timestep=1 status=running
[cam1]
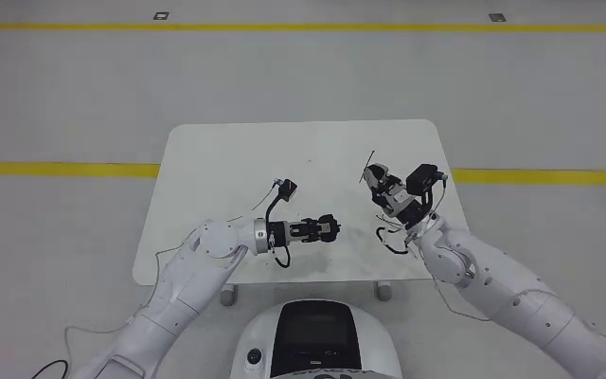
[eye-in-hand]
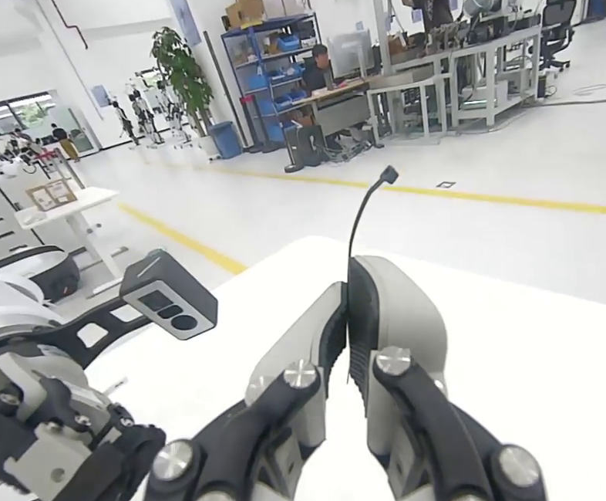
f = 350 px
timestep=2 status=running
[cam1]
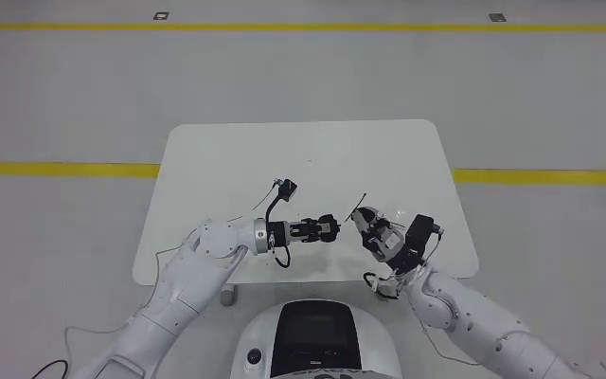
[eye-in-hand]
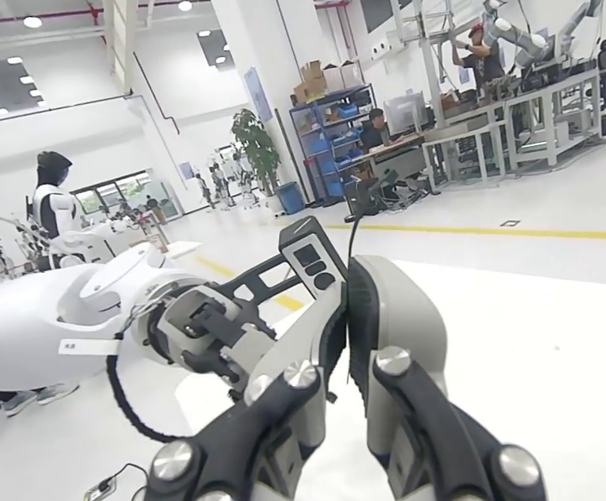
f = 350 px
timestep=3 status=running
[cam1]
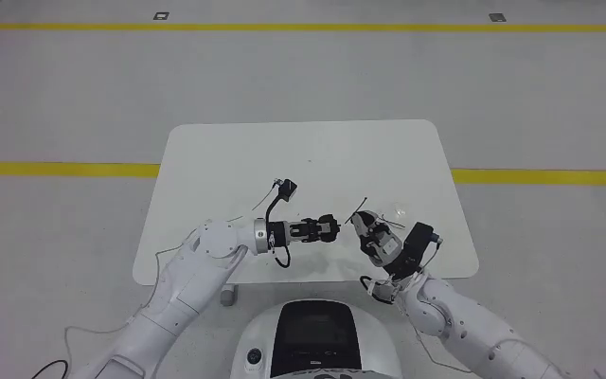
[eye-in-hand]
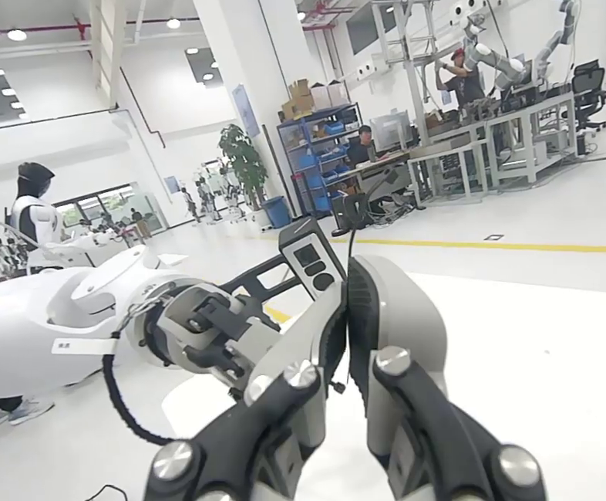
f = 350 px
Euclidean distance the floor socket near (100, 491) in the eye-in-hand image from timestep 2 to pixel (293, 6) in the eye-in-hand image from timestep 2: 542 centimeters
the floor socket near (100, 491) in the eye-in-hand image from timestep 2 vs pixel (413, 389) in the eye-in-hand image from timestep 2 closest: Pixel (413, 389) in the eye-in-hand image from timestep 2
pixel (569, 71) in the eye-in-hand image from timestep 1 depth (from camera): 434 centimeters
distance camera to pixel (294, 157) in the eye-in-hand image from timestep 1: 422 centimeters
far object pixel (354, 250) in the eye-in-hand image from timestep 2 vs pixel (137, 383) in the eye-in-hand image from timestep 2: Pixel (354, 250) in the eye-in-hand image from timestep 2
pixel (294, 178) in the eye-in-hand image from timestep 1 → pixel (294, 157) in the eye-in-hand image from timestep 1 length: 38 centimeters
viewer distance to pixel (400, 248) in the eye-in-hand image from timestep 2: 288 centimeters
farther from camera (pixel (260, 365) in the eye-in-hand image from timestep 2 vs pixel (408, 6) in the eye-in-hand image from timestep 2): Pixel (408, 6) in the eye-in-hand image from timestep 2
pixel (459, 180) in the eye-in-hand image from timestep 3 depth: 409 centimeters
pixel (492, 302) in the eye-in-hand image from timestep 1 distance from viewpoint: 50 centimeters
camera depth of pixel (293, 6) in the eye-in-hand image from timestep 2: 483 centimeters
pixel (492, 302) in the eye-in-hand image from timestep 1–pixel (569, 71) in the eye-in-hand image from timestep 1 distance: 559 centimeters
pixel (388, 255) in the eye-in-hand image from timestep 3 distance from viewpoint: 309 centimeters
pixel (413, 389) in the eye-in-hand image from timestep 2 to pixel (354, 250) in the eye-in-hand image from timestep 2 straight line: 323 centimeters
